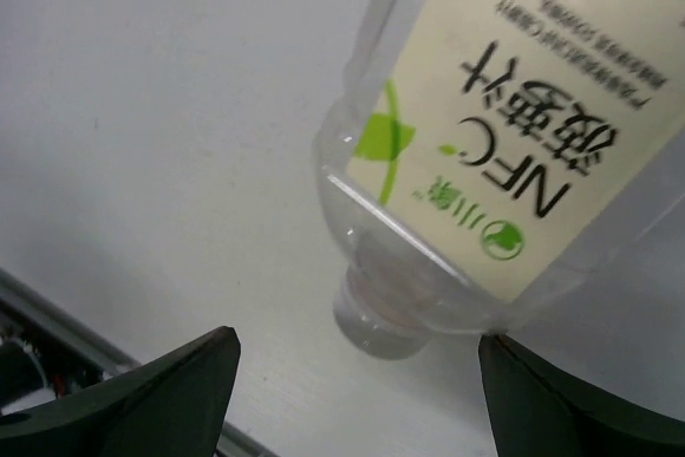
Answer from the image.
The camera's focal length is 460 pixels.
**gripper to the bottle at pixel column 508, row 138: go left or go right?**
right

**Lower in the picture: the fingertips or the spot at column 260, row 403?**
the spot at column 260, row 403

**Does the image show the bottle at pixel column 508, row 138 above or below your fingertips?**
above

